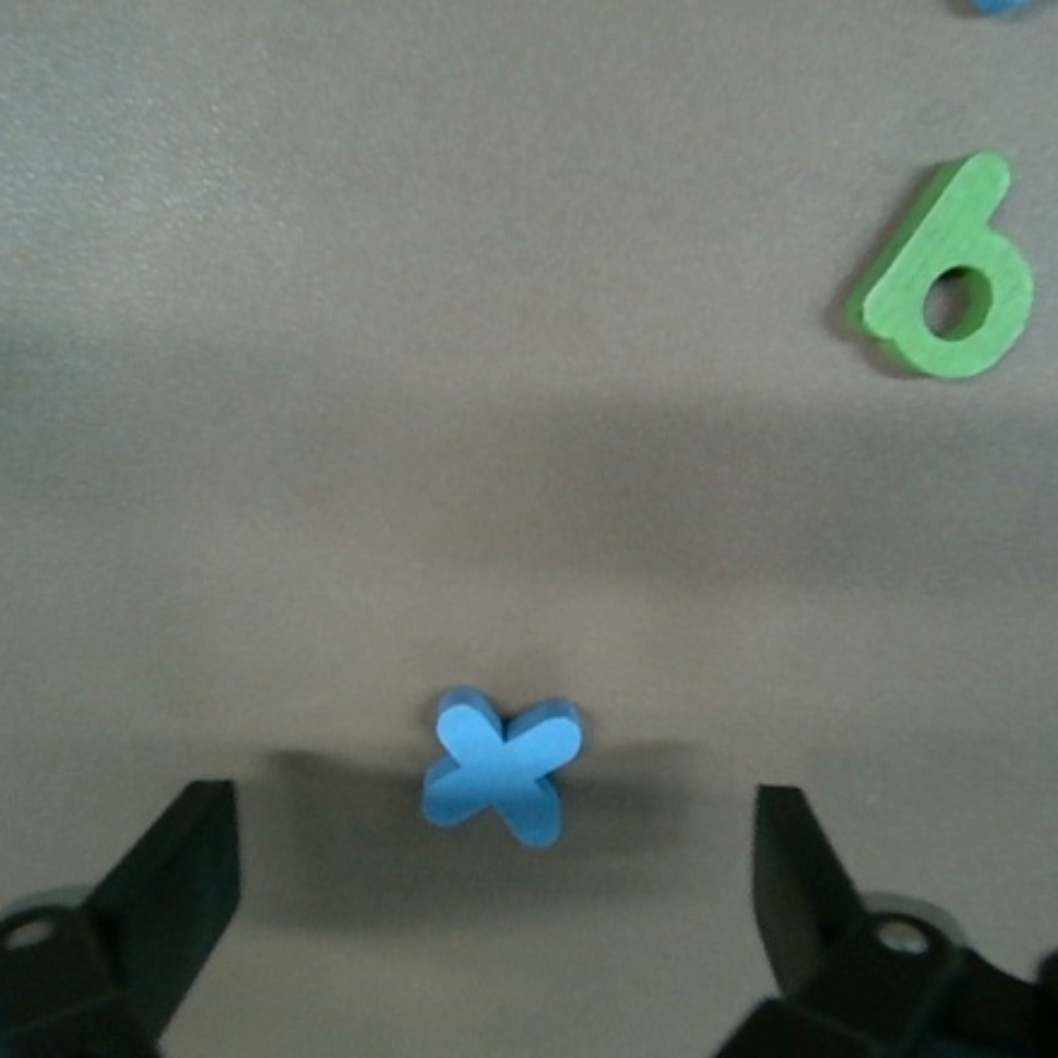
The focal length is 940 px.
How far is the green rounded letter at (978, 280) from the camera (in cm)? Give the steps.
Actual span ≈ 2.5 cm
Edge pixels: (900, 224), (1029, 316)
Span in the image = sqrt((1029 - 900)^2 + (316 - 224)^2) = 158 px
Depth = focal length * actual span / span in the image = 940 * 2.5 / 158 = 14.9 cm
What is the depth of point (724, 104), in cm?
14.6
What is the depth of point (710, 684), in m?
0.16
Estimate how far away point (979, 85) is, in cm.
14.7
